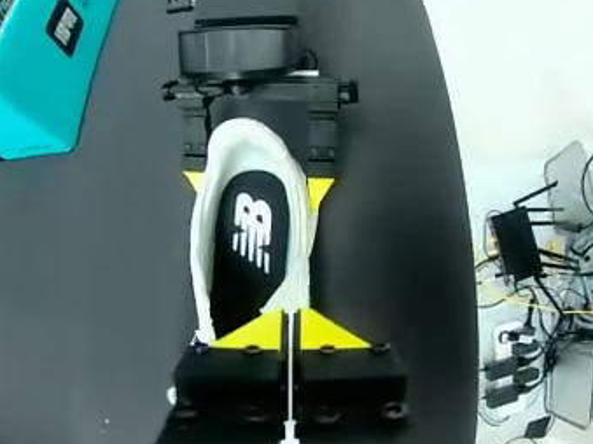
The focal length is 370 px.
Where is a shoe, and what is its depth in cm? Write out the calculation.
Location: (252, 226)
Edges: (191, 231), (313, 231)
Span in the image = 313 - 191 = 122 px
True span ≈ 8.9 cm
Distance from the camera = focal length · true span / span in the image = 370 · 8.9 / 122 = 27.0 cm
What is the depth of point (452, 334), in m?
0.275
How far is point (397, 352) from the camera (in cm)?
27.7
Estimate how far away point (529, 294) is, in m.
0.829
